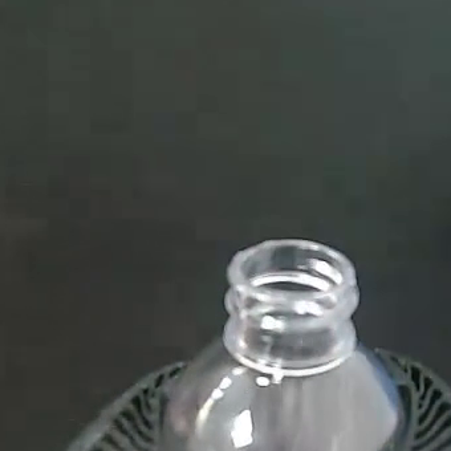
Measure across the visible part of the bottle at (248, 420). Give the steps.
True size: about 4.3 cm
Edge pixels: (165, 420), (402, 420)
Apparent size = 402 - 165 = 237 px
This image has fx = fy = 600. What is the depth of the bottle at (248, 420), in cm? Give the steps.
Distance from the camera = focal length * true size / apparent size = 600 * 4.3 / 237 = 10.9 cm
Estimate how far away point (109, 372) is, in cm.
28.8
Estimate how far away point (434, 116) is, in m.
0.349
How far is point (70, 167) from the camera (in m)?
0.310
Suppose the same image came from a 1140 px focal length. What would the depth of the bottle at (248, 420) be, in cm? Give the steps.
Distance from the camera = focal length * true size / apparent size = 1140 * 4.3 / 237 = 20.7 cm
